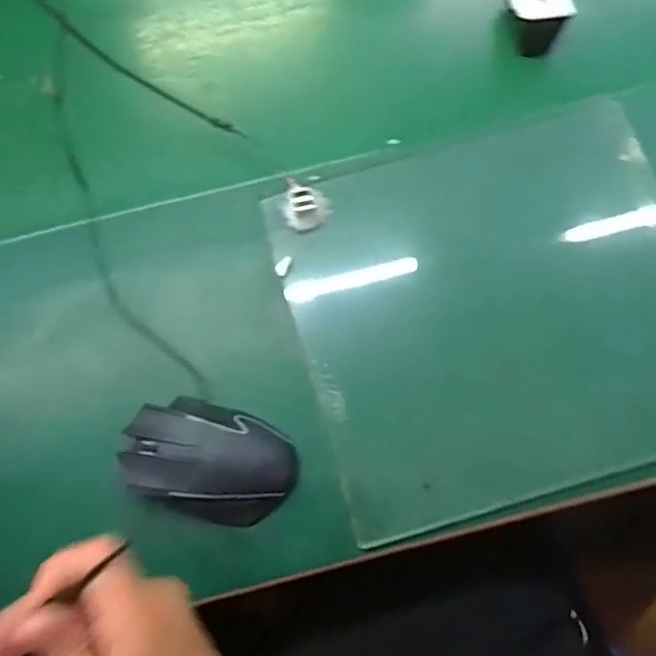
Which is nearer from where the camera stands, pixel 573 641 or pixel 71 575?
pixel 71 575

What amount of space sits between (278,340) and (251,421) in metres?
0.067

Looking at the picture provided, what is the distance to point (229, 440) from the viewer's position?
1.377ft

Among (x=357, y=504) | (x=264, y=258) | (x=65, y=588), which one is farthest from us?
(x=264, y=258)

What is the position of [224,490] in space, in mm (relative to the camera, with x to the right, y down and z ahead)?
(-68, 107, 414)

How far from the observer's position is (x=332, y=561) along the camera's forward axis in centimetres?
43.2

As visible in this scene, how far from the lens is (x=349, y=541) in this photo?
43.3 cm

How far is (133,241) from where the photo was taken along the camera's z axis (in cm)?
49.7

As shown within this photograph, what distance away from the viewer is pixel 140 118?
592 mm

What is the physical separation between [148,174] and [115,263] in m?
0.156

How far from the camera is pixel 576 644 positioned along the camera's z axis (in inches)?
20.11

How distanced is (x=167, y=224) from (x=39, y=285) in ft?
0.476

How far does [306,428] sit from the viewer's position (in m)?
0.458

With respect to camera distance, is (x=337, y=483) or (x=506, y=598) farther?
(x=506, y=598)

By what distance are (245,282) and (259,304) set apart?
0.021 meters

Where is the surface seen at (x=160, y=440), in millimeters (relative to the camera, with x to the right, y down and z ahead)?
(-113, 76, 426)

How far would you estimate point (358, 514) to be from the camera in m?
0.436

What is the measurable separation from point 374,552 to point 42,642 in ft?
0.713

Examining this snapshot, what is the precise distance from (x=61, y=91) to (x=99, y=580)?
42.4 centimetres

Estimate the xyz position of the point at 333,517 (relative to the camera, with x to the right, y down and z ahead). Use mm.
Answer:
(4, 132, 438)

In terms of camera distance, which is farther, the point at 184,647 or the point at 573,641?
the point at 573,641

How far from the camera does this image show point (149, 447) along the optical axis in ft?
1.390

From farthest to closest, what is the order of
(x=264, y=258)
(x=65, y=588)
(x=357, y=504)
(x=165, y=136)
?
(x=165, y=136) > (x=264, y=258) > (x=357, y=504) > (x=65, y=588)
